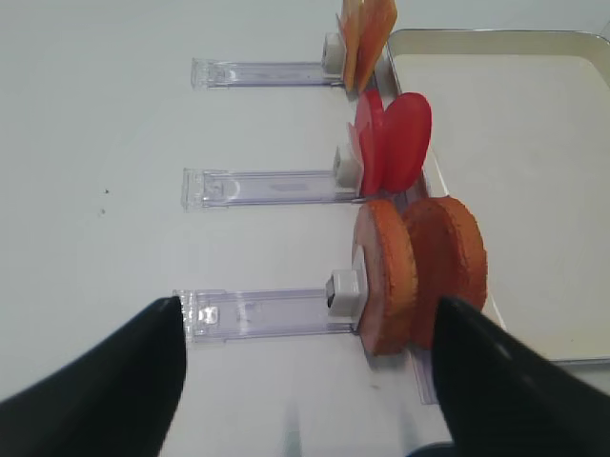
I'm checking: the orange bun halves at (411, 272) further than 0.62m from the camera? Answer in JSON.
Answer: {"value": false}
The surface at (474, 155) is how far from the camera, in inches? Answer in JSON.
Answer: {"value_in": 17.1}
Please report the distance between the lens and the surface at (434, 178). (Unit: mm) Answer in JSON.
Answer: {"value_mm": 418}
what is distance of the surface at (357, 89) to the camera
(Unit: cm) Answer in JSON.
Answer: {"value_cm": 47.4}
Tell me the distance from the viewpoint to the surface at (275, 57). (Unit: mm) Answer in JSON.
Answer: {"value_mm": 506}
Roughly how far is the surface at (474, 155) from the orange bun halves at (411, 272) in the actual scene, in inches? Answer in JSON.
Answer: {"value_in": 8.9}
